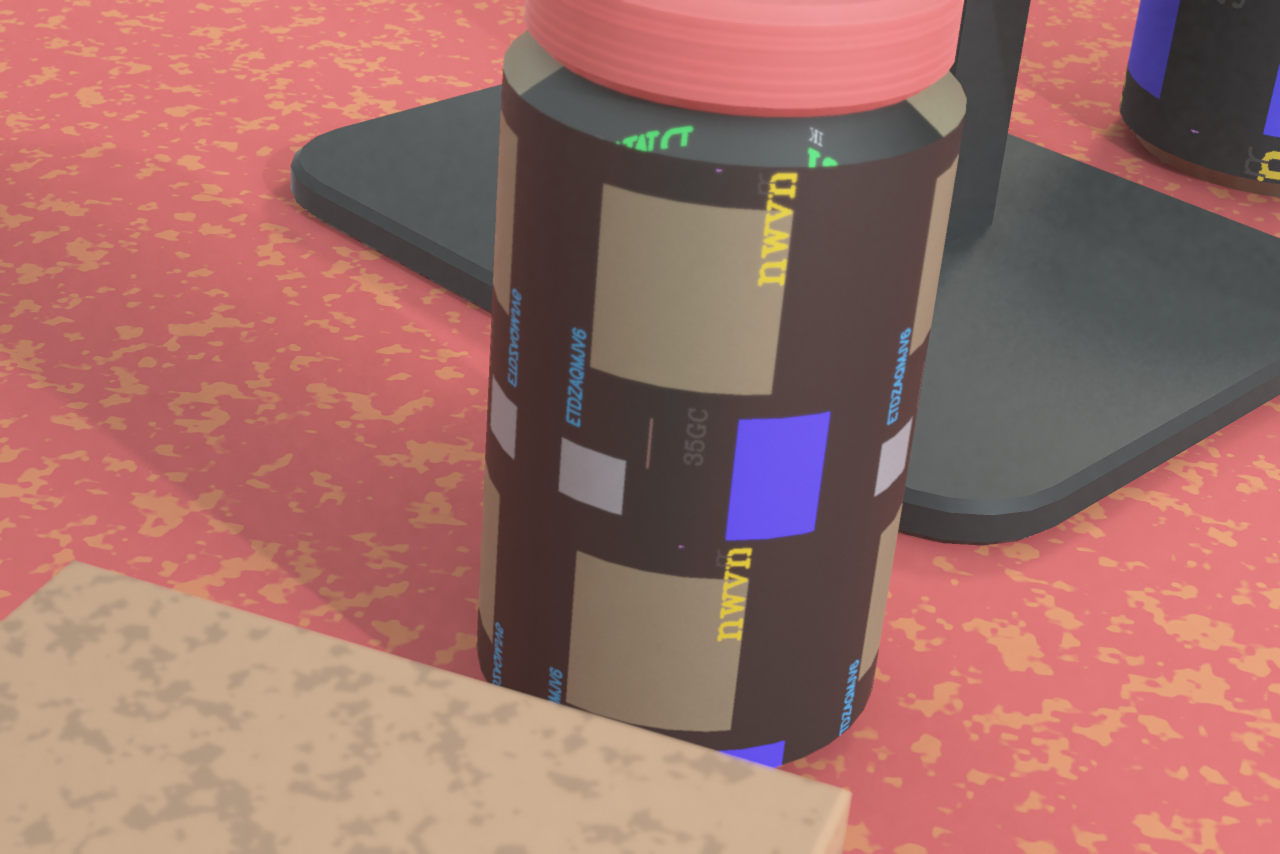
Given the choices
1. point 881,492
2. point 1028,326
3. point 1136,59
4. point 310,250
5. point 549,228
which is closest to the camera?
point 549,228

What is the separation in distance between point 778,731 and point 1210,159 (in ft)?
0.954

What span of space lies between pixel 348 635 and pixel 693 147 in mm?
123

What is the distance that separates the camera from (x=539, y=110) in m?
0.281

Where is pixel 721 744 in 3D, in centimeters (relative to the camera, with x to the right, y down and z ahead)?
(1.2, 4.8, 31.6)

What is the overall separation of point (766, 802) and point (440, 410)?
9.34 inches

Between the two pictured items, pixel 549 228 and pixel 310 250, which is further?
pixel 310 250

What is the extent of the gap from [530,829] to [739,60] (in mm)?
115

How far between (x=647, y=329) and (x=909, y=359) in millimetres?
42

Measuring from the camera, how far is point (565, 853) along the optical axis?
186 mm

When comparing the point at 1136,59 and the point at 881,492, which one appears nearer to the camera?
the point at 881,492

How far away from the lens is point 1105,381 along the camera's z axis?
43.4 cm

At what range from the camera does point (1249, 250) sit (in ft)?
1.635

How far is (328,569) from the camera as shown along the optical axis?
1.216 feet

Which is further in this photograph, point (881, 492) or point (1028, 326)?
point (1028, 326)

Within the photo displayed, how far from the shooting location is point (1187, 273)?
0.484 m

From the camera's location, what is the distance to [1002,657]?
363 millimetres

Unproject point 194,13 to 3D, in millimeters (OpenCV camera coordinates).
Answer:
(-131, -121, 616)

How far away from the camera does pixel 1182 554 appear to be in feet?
1.301

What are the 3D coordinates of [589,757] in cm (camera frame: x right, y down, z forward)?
(-0.5, 3.1, 19.8)

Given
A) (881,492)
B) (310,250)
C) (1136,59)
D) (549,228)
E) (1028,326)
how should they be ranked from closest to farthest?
(549,228)
(881,492)
(1028,326)
(310,250)
(1136,59)

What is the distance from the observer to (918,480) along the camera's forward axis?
39.3 centimetres
